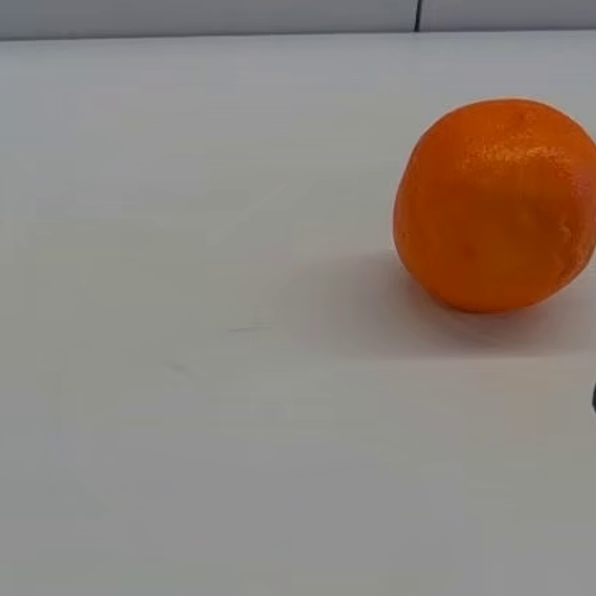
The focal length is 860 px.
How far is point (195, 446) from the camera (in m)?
0.28
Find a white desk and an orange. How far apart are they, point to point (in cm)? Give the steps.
White desk: pixel (102, 482), depth: about 27.4 cm
Orange: pixel (500, 204), depth: about 29.0 cm
Offset across the image: about 16.1 cm
Depth offset = 29.0 - 27.4 = 1.6 cm
Total distance = sqrt(offset across the image^2 + depth offset^2) = sqrt(16.1^2 + 1.6^2) = 16.2 cm
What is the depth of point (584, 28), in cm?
58.9
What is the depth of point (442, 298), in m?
0.33
